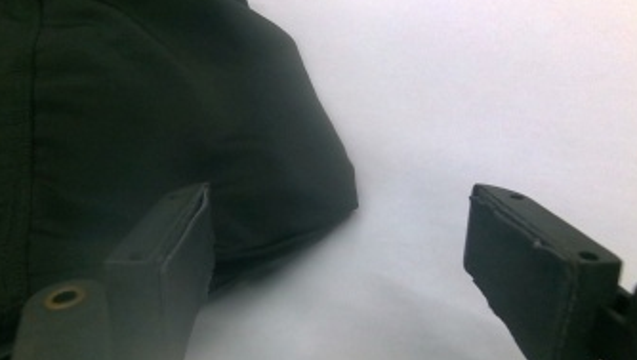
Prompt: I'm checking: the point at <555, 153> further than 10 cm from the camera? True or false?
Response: True

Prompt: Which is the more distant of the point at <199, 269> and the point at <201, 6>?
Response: point at <201, 6>

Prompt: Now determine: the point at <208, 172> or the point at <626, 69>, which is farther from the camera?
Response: point at <626, 69>

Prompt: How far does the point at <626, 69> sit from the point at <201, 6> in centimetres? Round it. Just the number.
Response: 20

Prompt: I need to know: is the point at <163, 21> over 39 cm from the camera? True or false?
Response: False

